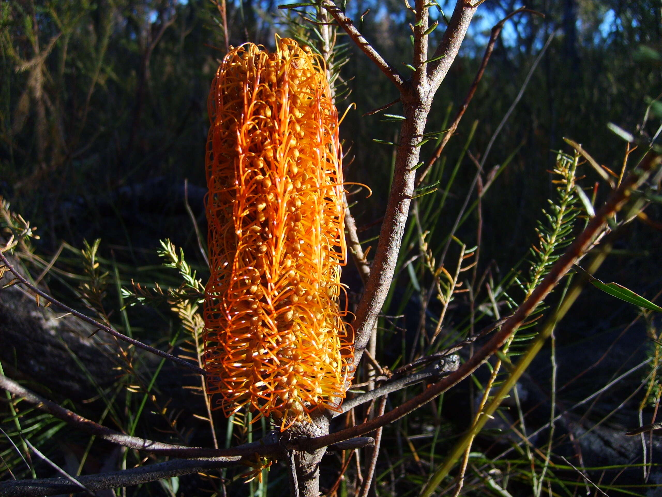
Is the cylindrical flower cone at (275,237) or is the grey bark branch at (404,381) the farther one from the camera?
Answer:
the grey bark branch
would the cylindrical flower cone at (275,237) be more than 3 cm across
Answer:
yes
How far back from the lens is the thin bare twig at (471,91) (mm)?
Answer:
approx. 331 mm
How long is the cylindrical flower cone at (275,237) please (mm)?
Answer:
approx. 167 mm
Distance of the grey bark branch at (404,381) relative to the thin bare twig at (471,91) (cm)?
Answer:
approx. 16 cm
